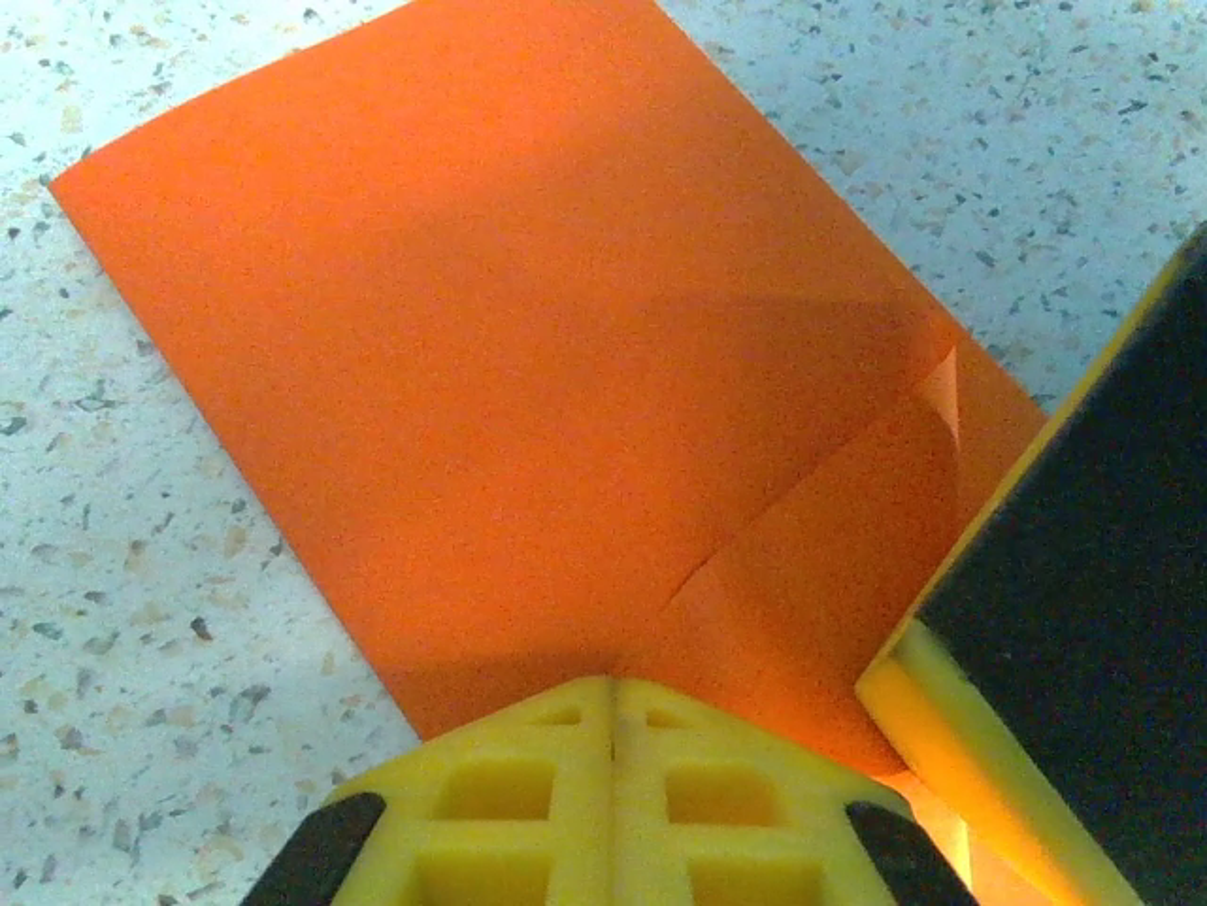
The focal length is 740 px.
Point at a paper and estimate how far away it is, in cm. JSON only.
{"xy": [517, 316], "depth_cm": 11.1}
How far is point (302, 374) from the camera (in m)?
0.11
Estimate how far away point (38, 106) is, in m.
0.12
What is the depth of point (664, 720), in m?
0.08
